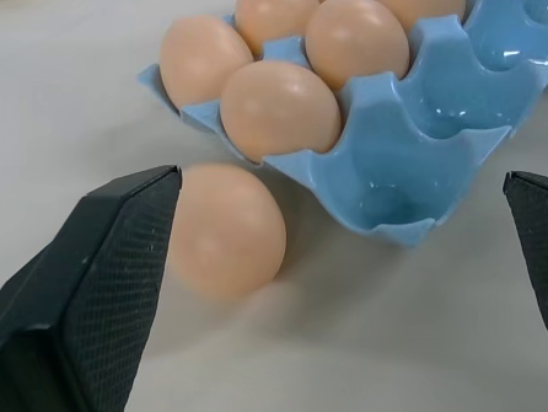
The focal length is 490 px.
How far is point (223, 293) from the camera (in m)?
0.15
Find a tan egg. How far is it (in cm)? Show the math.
Position in the image: (354, 38)
Endpoints: (307, 48), (403, 31)
Span in pixels = sqrt((403 - 307)**2 + (48 - 31)**2) = 97 px
Real span ~ 3.8 cm
Distance = focal length * real span / span in pixels = 490 * 3.8 / 97 = 19.2 cm
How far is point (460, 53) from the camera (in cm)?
19.0
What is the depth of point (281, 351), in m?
0.14
